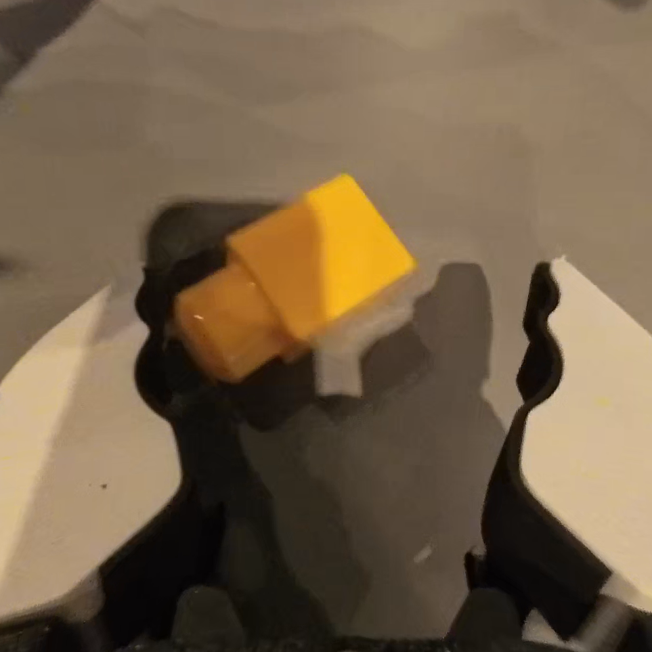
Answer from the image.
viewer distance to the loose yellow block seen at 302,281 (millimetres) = 134
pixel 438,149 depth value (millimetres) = 190
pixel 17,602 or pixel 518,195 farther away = pixel 518,195
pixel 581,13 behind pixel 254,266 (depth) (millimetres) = 89
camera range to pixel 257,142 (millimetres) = 178
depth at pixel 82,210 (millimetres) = 162
